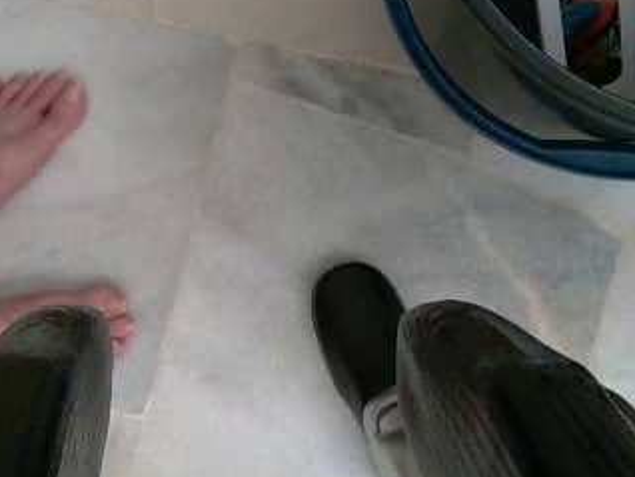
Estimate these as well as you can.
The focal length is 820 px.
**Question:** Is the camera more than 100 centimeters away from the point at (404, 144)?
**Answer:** no

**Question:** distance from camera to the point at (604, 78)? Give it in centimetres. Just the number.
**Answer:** 57.5

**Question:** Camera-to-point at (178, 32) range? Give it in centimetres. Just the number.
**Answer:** 66.7

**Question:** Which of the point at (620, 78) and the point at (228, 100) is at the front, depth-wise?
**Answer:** point at (620, 78)

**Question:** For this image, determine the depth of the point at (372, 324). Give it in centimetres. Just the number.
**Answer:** 61.2

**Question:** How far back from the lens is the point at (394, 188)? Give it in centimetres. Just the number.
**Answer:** 65.6

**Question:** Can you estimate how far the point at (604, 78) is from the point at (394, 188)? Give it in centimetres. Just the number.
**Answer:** 16.6

